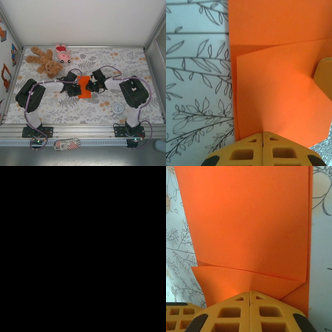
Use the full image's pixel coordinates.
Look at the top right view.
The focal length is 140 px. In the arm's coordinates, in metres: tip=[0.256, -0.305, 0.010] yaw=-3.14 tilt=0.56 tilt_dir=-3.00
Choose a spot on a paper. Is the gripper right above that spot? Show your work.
Paper: at (280, 93)
Where the gripper would land: (261, 138)
Offset right in the image ≈ 0.013 m
Offset up in the image ≈ 0.030 m
Image right, in the arm's axes = (cos(yaw), sin(yaw)) = (cos(-3.14), sin(-3.14)) = (-1.000, -0.002)
Image up, in the arm's axes = (-sin(yaw), cos(yaw)) = (0.002, -1.000)
Move = offset right × image right + offset up × image up = 0.013 × (-1.000, -0.002) + 0.030 × (0.002, -1.000) = (-0.013, -0.030) m
Goal = tip + move = (0.256, -0.305) + (-0.013, -0.030) = (0.243, -0.335) m
Distance to move = √((-0.013)² + (-0.030)²) = 0.033 m
Lined up (within 0.02 m)? 0.033 ≥ 0.02, so no
